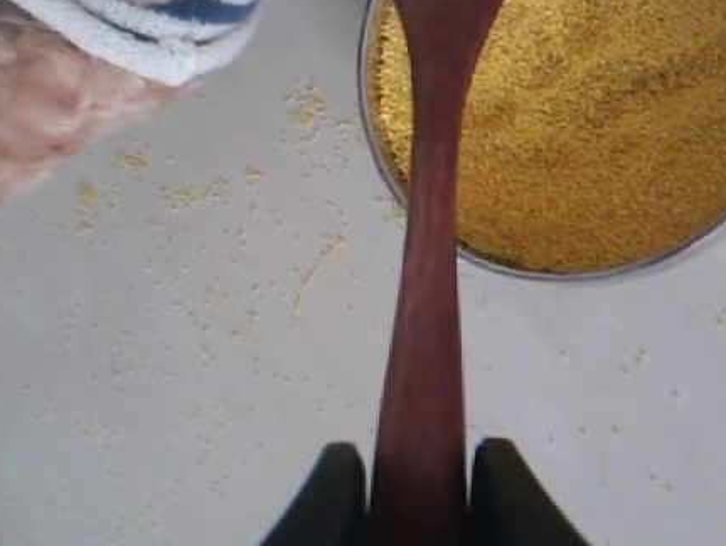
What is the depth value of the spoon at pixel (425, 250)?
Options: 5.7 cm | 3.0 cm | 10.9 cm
10.9 cm
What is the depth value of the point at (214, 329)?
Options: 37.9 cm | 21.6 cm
37.9 cm
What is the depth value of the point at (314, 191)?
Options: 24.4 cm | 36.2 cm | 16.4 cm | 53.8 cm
36.2 cm
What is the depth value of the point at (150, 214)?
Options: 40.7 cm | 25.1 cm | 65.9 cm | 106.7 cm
40.7 cm
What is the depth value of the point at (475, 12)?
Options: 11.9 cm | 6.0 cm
11.9 cm
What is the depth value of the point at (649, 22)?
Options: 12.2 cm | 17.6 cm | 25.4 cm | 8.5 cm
25.4 cm
